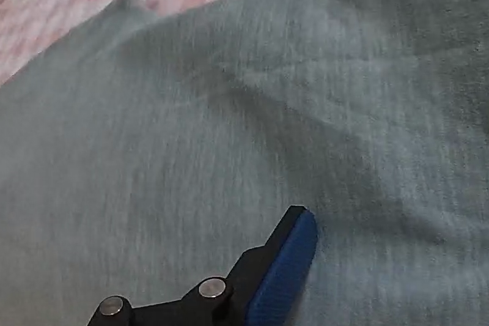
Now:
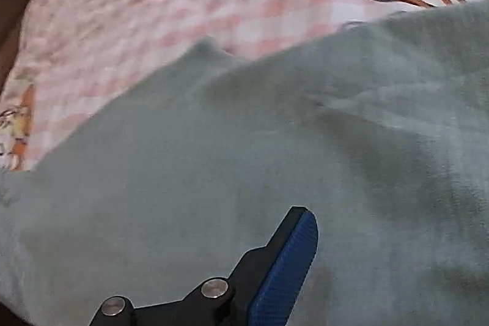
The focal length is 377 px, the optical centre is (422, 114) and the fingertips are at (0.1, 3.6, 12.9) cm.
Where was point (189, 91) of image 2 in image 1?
[103, 49]
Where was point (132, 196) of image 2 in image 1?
[38, 170]
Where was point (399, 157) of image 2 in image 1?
[330, 155]
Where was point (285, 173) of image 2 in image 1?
[190, 157]
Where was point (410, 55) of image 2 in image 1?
[351, 21]
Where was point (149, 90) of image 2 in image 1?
[65, 48]
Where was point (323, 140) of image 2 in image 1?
[238, 122]
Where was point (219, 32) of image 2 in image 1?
out of view
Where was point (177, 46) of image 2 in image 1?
out of view
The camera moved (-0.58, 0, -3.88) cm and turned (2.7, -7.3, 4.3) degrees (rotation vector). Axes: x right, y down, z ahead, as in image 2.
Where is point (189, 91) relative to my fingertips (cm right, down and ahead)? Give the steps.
In image 1: (103, 49)
Lens distortion: too large to triangulate
Estimated depth ≈ 21.4 cm
Right of the camera ≈ -15.4 cm
Down from the camera ≈ -1.5 cm
Offset = (right, down, depth) - fingertips = (-15.4, -1.5, 21.4) - (0.1, 3.6, 12.9) = (-15.5, -5.1, 8.5) cm
If I closed now, would that point be between the fingertips? no
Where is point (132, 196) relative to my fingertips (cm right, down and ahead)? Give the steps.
In image 1: (38, 170)
Lens distortion: too large to triangulate
Estimated depth ≈ 18.3 cm
Right of the camera ≈ -18.5 cm
Down from the camera ≈ 5.2 cm
Offset = (right, down, depth) - fingertips = (-18.5, 5.2, 18.3) - (0.1, 3.6, 12.9) = (-18.6, 1.6, 5.4) cm
If I closed now, would that point be between the fingertips? no
